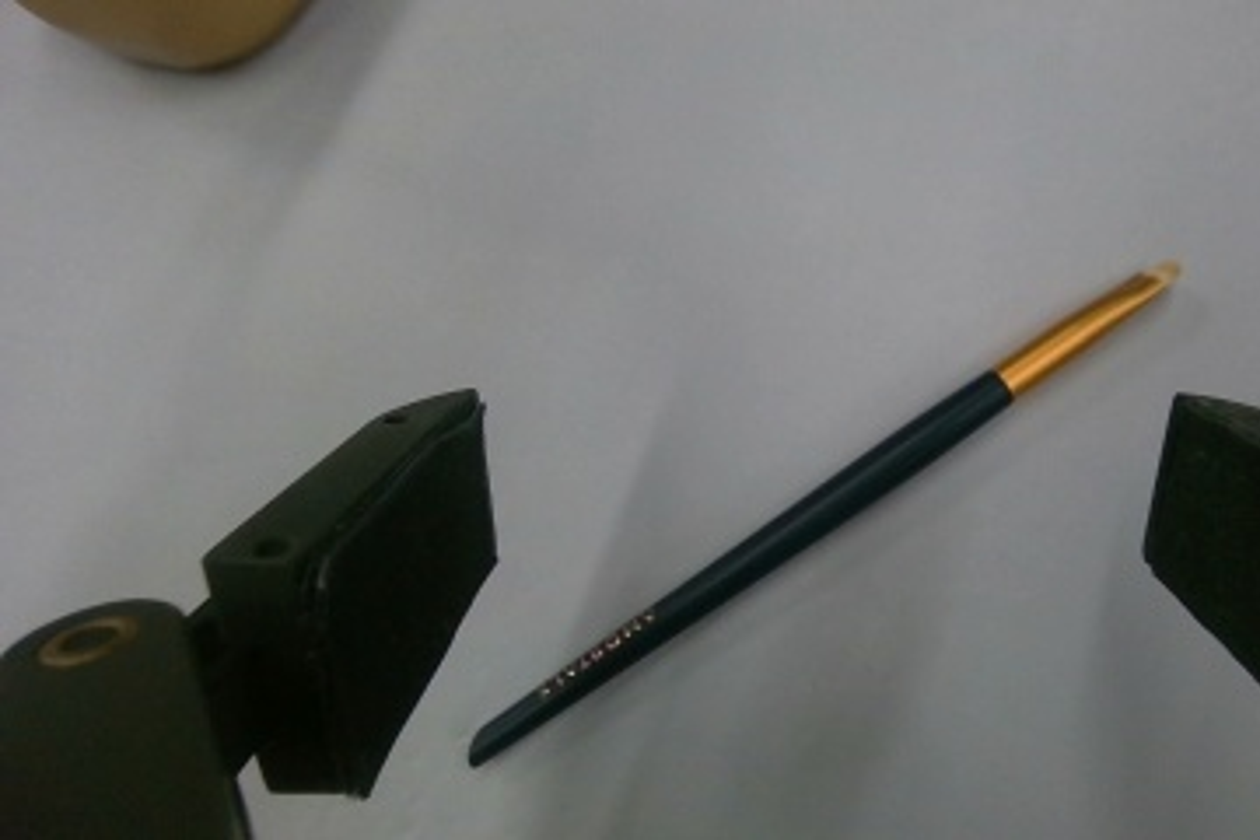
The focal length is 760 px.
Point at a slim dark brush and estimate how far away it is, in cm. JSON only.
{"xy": [789, 533], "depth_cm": 13.3}
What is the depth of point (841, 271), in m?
0.149
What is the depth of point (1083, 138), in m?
0.154
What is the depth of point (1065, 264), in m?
0.147
